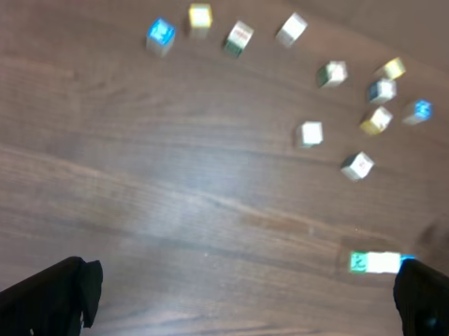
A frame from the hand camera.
Operator: How far from the tips of my gripper is the blue-faced cube at [161, 33]? Round it. Don't use digits.
Robot: Sixteen inches.
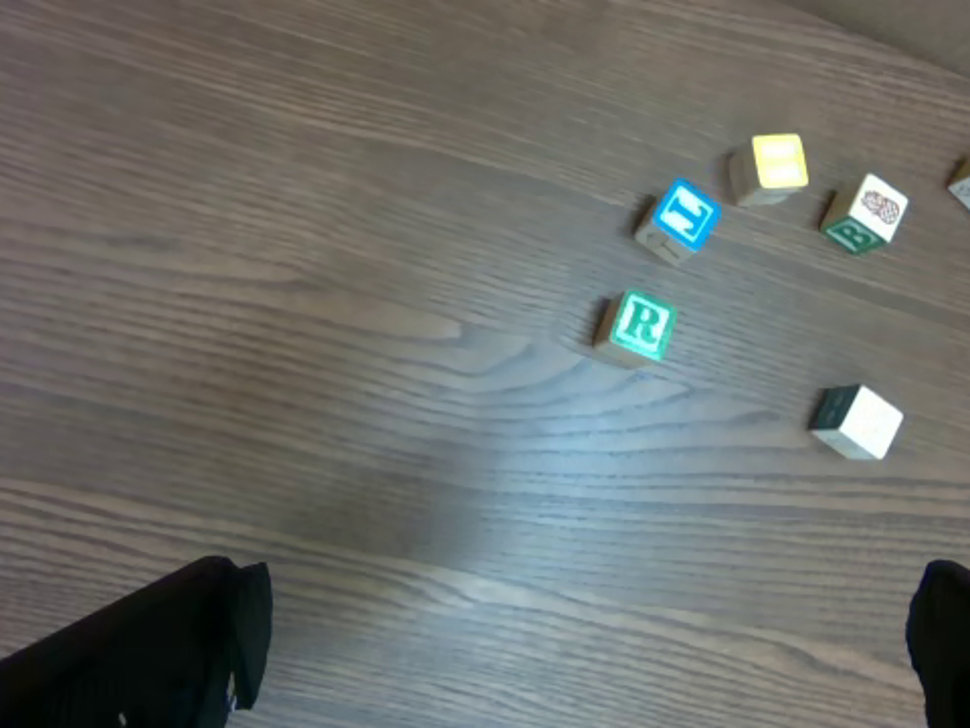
Operator: How far from the tips of my gripper is the green-edged cube at [633, 334]? Round it. Don't use digits.
Robot: Ten inches.
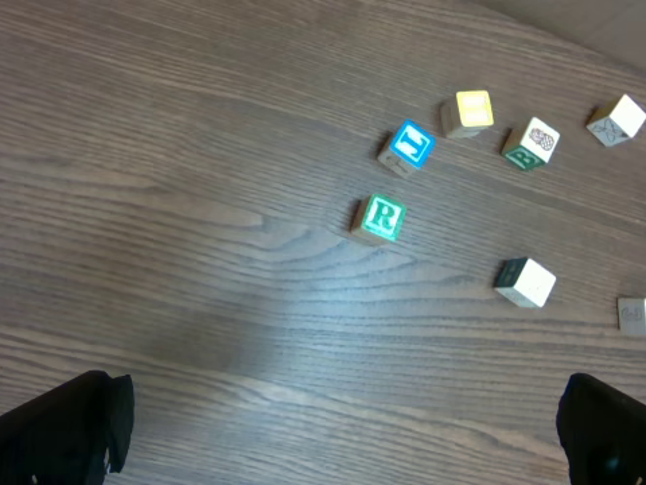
Operator: How far from the tips of my gripper is the blue-lettered cube at [404, 154]? Round it. Don't use digits.
Robot: Eleven inches.
